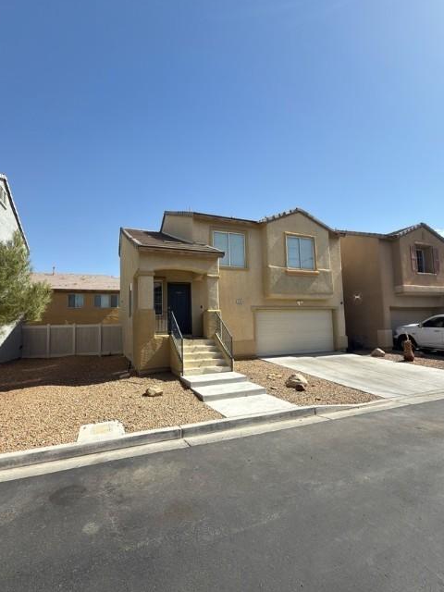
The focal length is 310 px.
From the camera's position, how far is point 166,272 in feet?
42.1

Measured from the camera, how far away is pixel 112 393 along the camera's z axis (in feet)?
26.8

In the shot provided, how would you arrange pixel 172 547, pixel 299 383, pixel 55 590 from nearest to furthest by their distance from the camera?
pixel 55 590
pixel 172 547
pixel 299 383

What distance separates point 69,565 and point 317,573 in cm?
211

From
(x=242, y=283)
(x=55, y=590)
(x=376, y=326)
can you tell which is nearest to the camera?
(x=55, y=590)

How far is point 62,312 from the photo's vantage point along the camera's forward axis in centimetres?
2485

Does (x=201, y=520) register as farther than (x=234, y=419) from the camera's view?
No

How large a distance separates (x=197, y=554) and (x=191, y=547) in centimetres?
12

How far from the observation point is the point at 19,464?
4568 mm

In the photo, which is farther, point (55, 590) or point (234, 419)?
point (234, 419)

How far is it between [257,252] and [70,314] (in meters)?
17.5

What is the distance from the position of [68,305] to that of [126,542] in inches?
989

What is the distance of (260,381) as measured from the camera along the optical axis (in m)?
9.82

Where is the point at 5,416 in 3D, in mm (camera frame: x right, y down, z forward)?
(-4425, 2472, 6266)

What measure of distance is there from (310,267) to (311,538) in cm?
1431

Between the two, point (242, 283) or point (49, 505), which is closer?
point (49, 505)

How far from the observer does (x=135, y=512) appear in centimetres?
335

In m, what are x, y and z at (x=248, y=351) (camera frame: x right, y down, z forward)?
(1.21, 2.55, 14.22)

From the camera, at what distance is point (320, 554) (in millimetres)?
2708

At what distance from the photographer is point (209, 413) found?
22.0 ft

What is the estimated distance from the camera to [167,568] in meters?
2.57

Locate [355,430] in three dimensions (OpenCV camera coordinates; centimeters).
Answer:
(254, 256, 582)

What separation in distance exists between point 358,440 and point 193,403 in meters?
3.66
